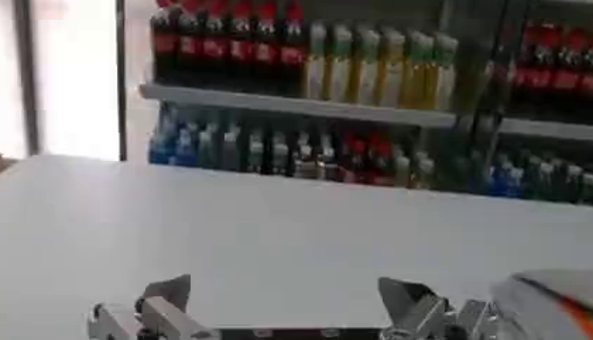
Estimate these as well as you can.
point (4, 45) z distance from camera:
188.5 cm
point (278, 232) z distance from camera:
46.3 cm
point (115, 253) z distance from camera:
39.2 cm
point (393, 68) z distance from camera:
130.8 cm
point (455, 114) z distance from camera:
133.7 cm
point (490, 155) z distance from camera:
125.9 cm
